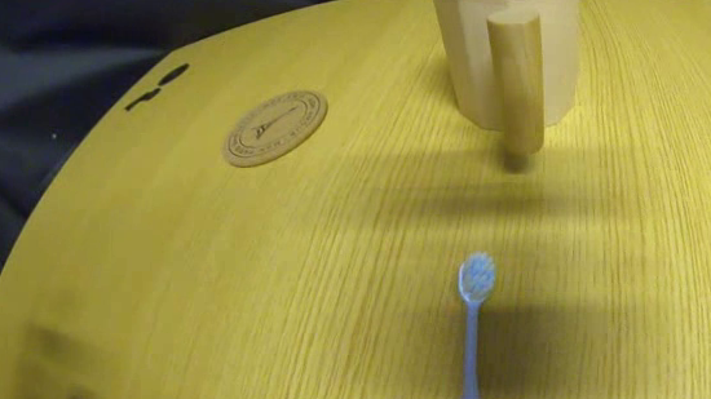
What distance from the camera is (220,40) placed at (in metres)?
0.602

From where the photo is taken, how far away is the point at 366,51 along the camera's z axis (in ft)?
1.231

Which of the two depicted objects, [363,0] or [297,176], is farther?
[363,0]

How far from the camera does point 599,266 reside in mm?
158

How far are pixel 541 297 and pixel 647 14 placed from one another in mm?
358

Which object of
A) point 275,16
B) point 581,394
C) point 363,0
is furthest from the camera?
point 275,16

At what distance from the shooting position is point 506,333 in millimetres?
154

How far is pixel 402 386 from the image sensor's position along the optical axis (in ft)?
0.511

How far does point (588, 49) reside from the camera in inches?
10.87

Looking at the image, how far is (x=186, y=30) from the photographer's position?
63.4 centimetres

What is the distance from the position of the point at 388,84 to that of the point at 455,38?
0.114m

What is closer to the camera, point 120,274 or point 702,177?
point 702,177

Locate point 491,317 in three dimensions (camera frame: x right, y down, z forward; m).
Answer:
(0.057, 0.056, 0.162)

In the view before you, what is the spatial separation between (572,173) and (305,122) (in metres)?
0.197

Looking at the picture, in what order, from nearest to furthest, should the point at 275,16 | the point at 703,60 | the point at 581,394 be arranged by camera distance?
the point at 581,394 → the point at 703,60 → the point at 275,16

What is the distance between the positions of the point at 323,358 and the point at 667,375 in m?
0.151

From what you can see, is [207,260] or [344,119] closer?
[207,260]

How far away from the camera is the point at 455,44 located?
0.692 feet

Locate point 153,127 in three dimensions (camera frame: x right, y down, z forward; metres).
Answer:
(-0.245, -0.106, 0.453)

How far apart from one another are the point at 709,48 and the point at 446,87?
0.236 metres

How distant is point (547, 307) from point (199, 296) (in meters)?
0.196

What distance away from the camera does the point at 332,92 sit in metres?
0.337

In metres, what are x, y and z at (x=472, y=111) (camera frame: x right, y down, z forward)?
(0.068, -0.063, 0.244)
